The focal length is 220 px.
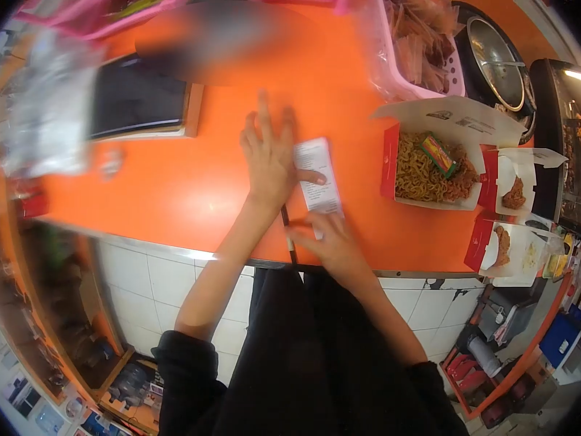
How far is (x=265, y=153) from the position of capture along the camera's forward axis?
29.0 cm

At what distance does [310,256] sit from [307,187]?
0.12 m

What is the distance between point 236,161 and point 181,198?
0.12 m

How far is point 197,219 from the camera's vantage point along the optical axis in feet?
1.22

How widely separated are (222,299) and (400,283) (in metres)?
1.42

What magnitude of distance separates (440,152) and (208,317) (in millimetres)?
435

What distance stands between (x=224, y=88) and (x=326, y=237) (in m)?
0.30

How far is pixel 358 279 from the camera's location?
0.31 m

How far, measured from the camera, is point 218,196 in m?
0.36

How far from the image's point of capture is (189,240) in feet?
1.25

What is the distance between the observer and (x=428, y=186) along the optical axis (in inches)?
12.29

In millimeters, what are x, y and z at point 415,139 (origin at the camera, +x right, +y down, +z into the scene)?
(209, -131, 312)

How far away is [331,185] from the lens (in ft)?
1.16

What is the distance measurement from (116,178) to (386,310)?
548 millimetres

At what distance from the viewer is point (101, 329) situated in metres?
1.22

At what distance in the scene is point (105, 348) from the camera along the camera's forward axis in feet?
4.01

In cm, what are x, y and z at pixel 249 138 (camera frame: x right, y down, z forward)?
(-5.5, -10.8, 28.7)

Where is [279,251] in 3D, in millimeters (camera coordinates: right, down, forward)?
(-19, 57, 377)
